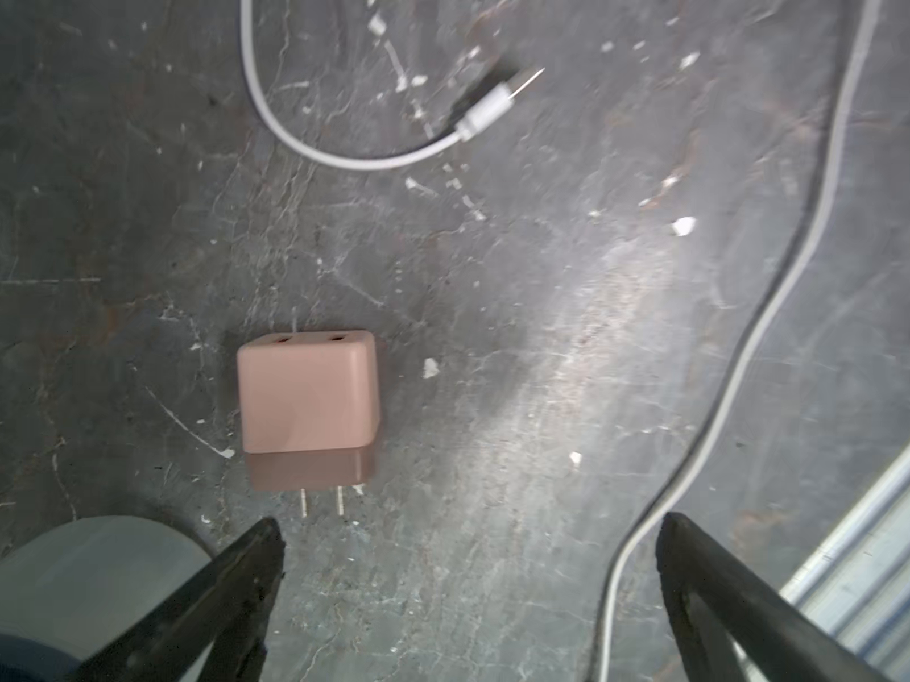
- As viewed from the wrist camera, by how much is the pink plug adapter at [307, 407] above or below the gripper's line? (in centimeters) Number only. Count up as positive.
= 1.2
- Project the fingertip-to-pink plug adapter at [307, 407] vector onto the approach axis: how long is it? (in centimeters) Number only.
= 3.5
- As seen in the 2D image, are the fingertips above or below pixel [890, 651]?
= above
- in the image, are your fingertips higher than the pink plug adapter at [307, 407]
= no
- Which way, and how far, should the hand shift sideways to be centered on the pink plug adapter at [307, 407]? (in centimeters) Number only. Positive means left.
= 5.2
